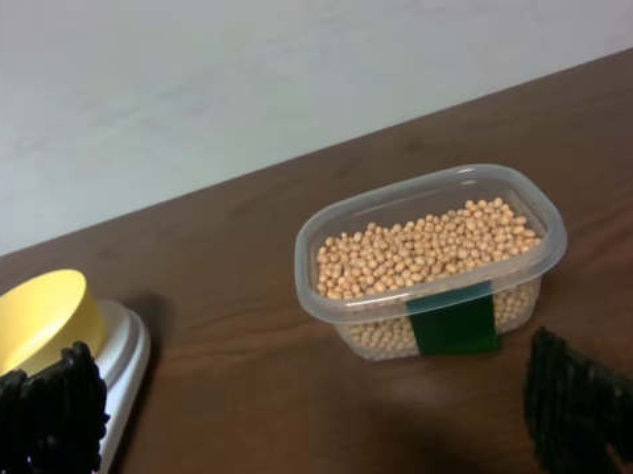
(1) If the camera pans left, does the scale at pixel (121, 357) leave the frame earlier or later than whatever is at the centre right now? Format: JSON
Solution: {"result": "later"}
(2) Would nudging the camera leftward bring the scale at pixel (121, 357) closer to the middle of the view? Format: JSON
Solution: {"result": "yes"}
